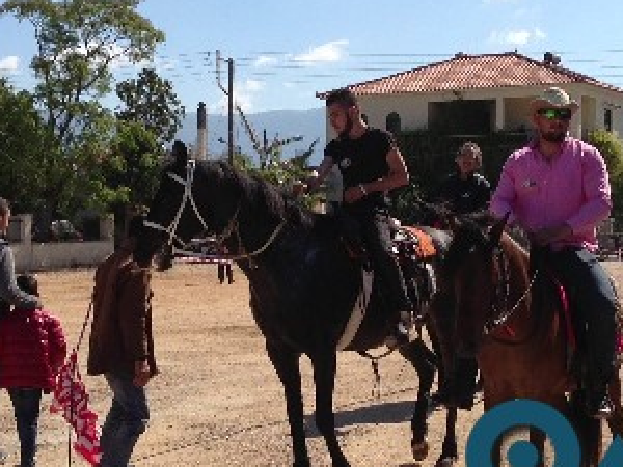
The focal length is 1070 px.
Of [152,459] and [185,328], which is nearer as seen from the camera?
[152,459]

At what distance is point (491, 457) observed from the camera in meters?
5.77

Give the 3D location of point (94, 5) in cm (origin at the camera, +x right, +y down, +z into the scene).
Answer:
(-987, -1041, 4895)

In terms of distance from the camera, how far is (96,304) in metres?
7.73

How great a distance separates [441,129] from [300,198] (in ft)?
166

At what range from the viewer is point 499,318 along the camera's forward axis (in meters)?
5.60

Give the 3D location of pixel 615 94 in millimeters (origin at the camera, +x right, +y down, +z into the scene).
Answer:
(18317, -8374, 63604)

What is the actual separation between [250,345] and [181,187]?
9.41 meters

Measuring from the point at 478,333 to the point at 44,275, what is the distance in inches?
1274

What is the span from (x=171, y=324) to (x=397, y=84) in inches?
1738

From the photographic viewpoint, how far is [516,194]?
6.31 m

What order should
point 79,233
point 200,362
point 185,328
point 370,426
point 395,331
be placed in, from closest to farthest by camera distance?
point 395,331 → point 370,426 → point 200,362 → point 185,328 → point 79,233

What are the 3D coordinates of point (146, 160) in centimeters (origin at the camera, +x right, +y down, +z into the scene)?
(-754, -333, 4916)

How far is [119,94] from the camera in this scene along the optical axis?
5941 cm

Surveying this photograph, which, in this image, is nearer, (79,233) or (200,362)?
(200,362)

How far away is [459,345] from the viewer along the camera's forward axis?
18.9 ft

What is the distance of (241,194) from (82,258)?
35.7 meters

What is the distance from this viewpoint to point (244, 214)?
7.18 m

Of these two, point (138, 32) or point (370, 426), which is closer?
point (370, 426)

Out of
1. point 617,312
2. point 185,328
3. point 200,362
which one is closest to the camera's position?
point 617,312

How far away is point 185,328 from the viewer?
1861 centimetres

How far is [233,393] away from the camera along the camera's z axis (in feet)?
38.2

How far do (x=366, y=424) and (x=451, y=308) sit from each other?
4125 millimetres
